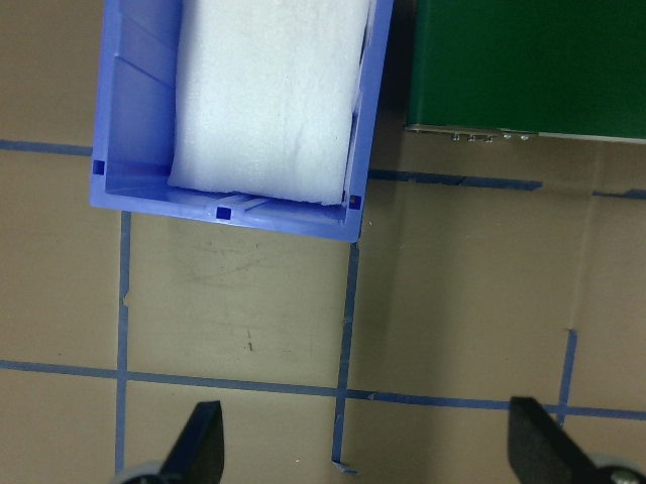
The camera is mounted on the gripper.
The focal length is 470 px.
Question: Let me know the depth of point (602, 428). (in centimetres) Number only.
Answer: 52.4

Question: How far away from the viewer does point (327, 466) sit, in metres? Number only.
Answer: 0.534

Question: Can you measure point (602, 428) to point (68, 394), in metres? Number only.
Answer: 0.596

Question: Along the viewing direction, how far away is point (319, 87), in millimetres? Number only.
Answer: 429

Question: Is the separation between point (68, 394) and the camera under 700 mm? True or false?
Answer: True.

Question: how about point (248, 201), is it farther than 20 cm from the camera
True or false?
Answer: True.

